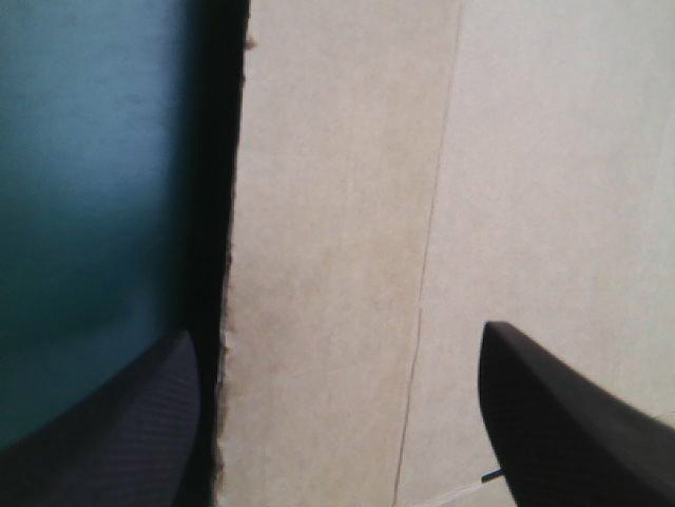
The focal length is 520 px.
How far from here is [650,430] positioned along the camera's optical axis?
75 mm

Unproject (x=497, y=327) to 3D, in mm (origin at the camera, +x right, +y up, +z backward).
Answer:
(35, -22, -113)

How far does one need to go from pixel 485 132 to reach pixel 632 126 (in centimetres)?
11.5

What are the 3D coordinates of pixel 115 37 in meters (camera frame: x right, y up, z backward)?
(-0.057, 0.049, -0.137)

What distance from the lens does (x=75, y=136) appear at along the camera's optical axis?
136mm

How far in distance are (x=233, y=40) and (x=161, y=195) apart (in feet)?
0.165

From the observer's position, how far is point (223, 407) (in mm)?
172

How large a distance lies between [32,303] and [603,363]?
30.5 cm

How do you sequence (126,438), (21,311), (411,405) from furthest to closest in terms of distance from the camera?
(411,405), (21,311), (126,438)

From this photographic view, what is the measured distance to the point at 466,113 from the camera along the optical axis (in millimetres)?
212

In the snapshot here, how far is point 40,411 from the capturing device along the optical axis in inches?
5.73

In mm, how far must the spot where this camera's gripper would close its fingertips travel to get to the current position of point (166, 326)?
65

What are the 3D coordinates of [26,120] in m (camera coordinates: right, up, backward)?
(-0.075, 0.026, -0.130)

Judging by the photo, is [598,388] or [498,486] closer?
[598,388]

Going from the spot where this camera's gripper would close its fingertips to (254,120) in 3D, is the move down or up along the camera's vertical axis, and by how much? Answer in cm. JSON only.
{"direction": "up", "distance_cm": 6.4}

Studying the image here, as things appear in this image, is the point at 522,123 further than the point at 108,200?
Yes

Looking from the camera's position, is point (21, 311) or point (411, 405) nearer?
point (21, 311)

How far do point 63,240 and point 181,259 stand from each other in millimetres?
32

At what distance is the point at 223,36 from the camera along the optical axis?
5.99 inches

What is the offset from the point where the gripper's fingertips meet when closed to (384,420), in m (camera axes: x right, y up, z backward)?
(0.020, -0.049, -0.099)

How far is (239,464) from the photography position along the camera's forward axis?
0.177 meters

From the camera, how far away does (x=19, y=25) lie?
125 millimetres

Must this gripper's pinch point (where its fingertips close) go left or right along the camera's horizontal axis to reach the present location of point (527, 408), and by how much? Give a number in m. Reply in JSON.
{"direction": "right", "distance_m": 0.033}

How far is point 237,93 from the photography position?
15.8 cm

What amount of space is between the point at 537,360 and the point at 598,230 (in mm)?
215

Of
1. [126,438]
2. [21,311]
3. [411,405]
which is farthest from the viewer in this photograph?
[411,405]

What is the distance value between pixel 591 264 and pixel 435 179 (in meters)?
0.132
